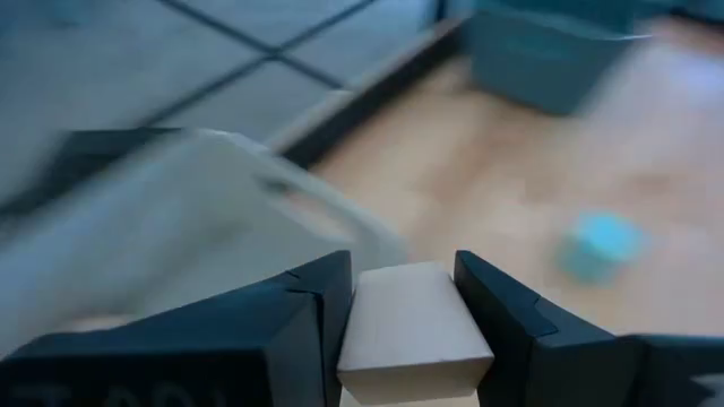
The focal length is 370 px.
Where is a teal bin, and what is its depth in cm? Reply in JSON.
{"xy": [546, 44], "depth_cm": 27.7}
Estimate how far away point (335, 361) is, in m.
0.078
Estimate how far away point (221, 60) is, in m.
1.880
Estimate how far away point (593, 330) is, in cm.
6.2
